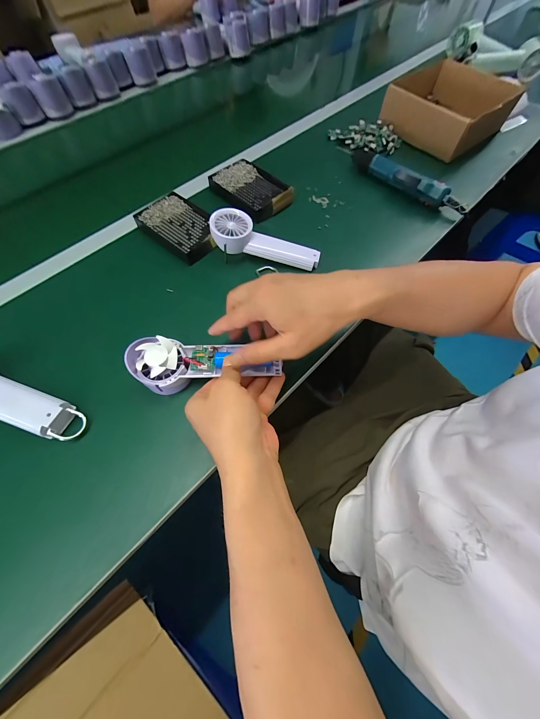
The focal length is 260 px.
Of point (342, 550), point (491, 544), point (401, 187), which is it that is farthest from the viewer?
point (401, 187)

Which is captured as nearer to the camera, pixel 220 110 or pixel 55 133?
pixel 55 133

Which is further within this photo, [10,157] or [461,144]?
[10,157]

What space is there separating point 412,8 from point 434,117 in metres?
1.43

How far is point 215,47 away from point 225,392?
1060 millimetres

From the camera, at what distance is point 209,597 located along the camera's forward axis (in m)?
0.37

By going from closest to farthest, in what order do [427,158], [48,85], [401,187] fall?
[401,187], [427,158], [48,85]

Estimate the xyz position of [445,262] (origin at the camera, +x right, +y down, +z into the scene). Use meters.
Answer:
(0.213, -0.118, 0.321)

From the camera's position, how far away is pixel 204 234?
17.01 inches

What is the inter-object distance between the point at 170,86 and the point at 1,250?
687 millimetres

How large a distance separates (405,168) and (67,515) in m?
0.83

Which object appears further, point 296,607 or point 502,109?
point 502,109

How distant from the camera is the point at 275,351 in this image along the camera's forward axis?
0.26 m

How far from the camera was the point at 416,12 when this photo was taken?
50.87 inches

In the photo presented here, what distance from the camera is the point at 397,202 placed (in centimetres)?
47.9

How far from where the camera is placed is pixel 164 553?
1.265 ft

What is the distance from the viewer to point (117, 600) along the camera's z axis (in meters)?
0.33

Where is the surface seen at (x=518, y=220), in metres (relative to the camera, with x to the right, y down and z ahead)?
(1.088, -0.607, 1.156)

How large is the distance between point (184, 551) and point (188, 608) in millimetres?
67

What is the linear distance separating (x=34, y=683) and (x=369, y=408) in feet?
1.85

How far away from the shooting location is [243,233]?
39.2 centimetres

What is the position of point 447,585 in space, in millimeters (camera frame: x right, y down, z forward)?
(144, 184, 215)

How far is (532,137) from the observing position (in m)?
0.59
